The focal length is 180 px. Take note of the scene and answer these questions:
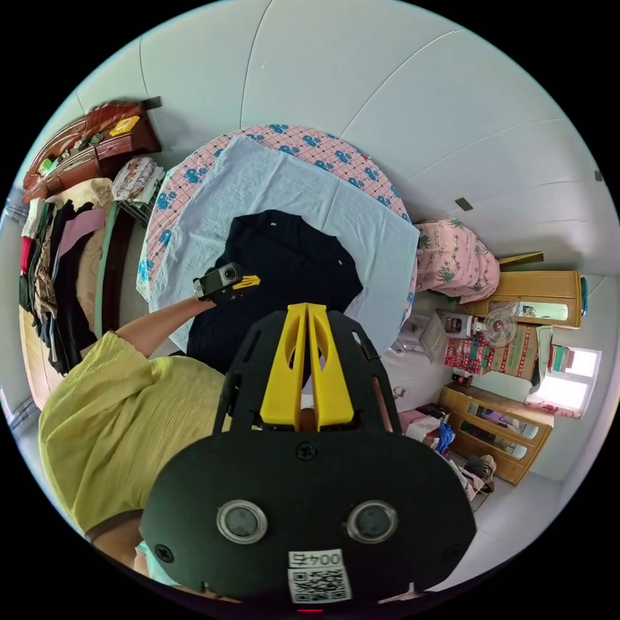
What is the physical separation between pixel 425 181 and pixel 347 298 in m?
1.17

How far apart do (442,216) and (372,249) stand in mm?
1199

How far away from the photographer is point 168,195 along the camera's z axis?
548mm

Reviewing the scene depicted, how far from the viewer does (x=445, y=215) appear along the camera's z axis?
50.23 inches

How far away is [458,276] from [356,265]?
3.935 ft

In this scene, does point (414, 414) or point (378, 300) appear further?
point (414, 414)

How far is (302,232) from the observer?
75.8 centimetres

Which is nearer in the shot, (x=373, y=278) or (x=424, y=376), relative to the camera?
(x=373, y=278)

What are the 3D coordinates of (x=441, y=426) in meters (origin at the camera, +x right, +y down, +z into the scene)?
(1.766, 1.523, 1.752)

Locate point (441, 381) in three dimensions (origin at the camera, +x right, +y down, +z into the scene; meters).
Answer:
(2.385, 1.232, 2.632)

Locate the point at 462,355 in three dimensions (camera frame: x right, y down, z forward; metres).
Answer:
(2.510, 0.689, 2.289)

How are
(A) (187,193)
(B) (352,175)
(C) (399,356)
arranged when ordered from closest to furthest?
(A) (187,193)
(B) (352,175)
(C) (399,356)

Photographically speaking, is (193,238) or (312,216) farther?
(312,216)

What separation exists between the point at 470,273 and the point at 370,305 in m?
1.35

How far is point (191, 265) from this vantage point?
2.050 ft

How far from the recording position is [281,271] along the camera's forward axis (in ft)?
2.38

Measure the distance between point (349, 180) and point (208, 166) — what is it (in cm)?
73.6

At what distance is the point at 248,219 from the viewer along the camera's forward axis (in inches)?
26.35

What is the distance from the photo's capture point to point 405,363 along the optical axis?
7.299 ft

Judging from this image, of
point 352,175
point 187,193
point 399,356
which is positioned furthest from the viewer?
point 399,356

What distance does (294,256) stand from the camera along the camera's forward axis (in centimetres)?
73.9

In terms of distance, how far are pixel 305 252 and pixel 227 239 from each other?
336 mm

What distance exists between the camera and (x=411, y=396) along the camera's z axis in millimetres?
2352
